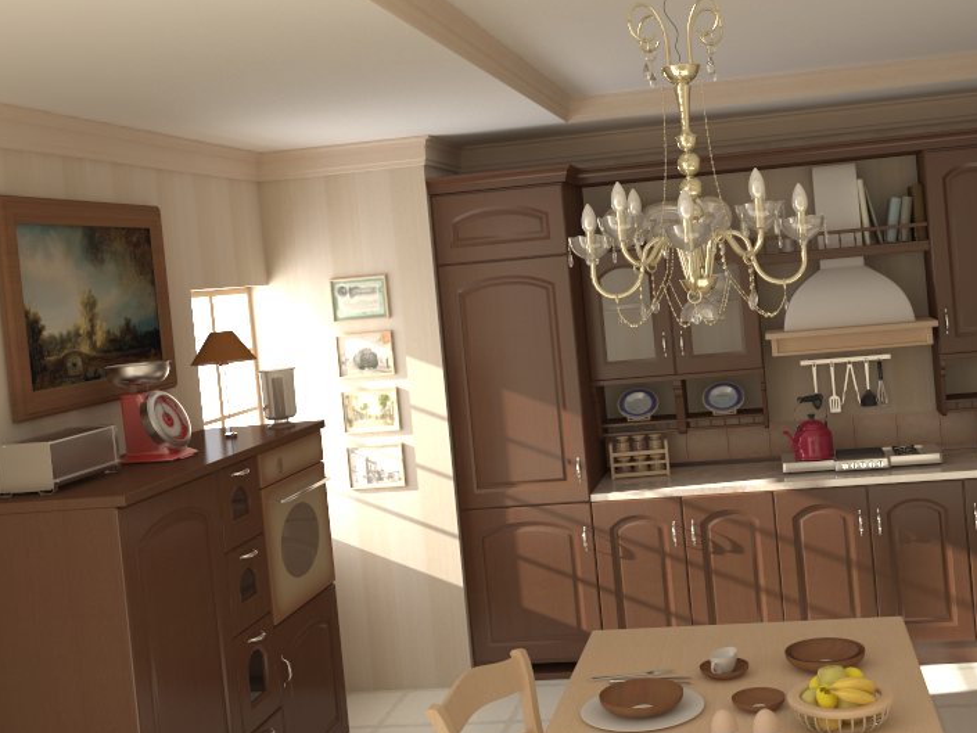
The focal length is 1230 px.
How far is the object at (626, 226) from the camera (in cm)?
583.5
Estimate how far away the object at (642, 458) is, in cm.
589.0
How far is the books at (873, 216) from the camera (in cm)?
574.4
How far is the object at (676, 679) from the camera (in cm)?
316.2
